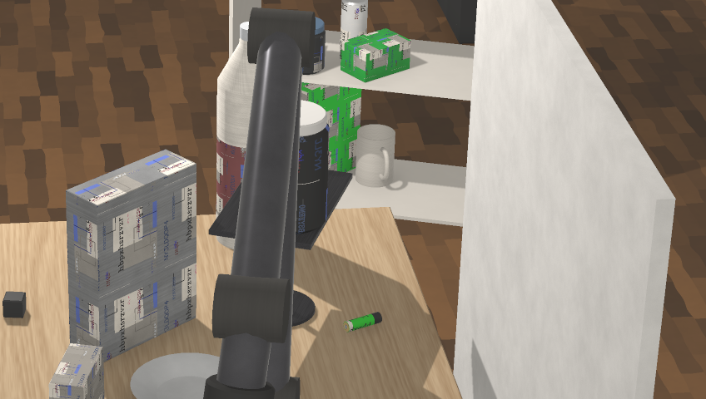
**Question:** How far is the box at (132,253) from where the picture was taken?
a. 2.72 m
b. 1.37 m
c. 10.70 m
d. 5.39 m
**Answer:** a.

**Question:** Tell me how far it is between the block at (14,304) and the box at (132,253).
a. 0.85 m
b. 0.20 m
c. 0.42 m
**Answer:** b.

**Question:** Along the viewing direction, how far away is the block at (14,304)?
a. 2.82 m
b. 5.81 m
**Answer:** a.

